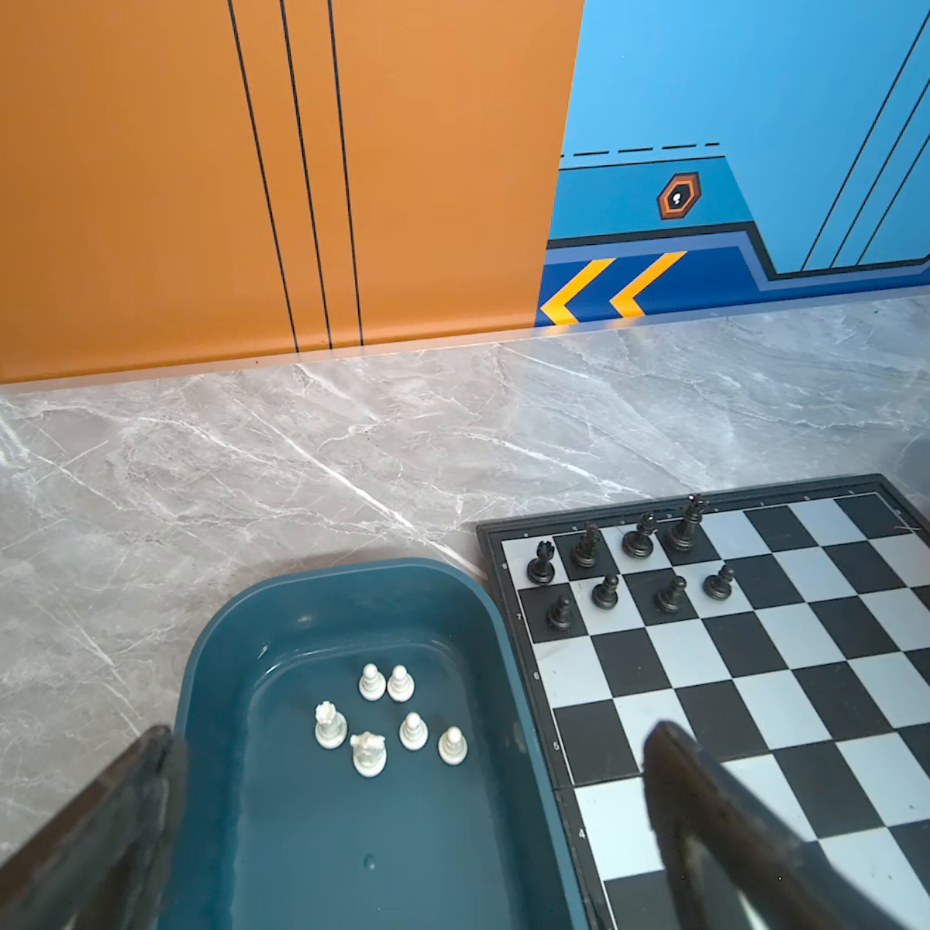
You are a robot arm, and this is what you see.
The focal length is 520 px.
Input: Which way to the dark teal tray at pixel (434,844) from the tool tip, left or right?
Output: right
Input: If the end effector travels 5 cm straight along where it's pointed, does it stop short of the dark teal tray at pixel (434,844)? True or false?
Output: true
